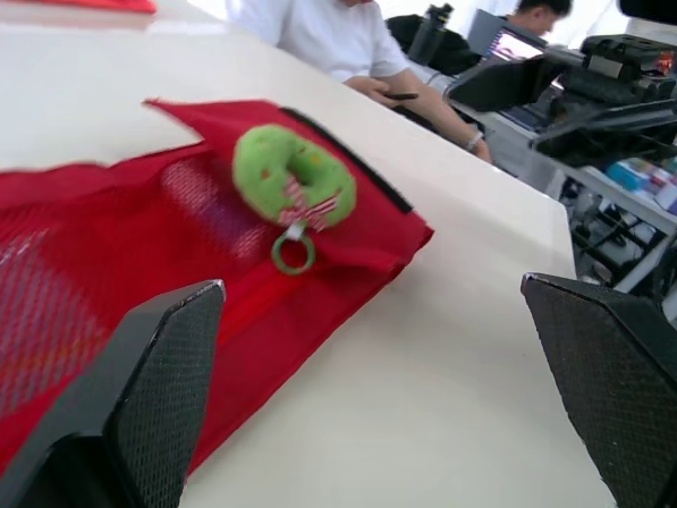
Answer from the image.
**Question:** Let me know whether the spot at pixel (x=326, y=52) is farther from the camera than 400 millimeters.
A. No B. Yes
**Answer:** B. Yes

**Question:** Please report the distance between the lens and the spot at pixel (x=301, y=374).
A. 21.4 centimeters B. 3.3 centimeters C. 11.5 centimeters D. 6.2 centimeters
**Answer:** A. 21.4 centimeters

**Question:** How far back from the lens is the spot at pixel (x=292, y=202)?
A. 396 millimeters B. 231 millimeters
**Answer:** B. 231 millimeters

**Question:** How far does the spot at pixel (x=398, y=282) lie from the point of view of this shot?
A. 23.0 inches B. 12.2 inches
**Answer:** B. 12.2 inches

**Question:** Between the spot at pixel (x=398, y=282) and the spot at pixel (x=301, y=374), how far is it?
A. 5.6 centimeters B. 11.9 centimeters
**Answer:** B. 11.9 centimeters

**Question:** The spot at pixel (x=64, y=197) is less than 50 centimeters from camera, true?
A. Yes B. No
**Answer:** A. Yes

